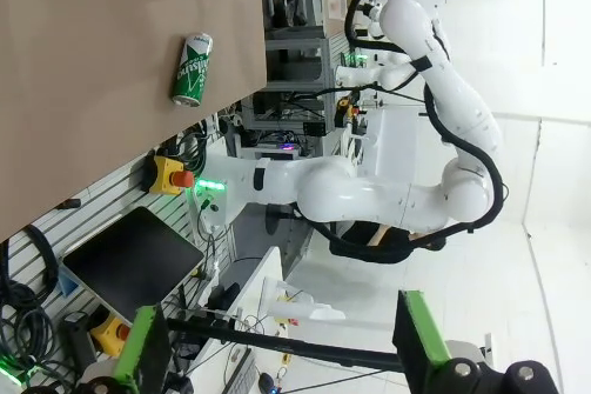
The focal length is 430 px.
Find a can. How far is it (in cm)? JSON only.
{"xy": [197, 48], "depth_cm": 73.5}
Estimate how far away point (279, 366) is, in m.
1.552
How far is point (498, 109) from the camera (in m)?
4.022
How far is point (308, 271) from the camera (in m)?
4.325
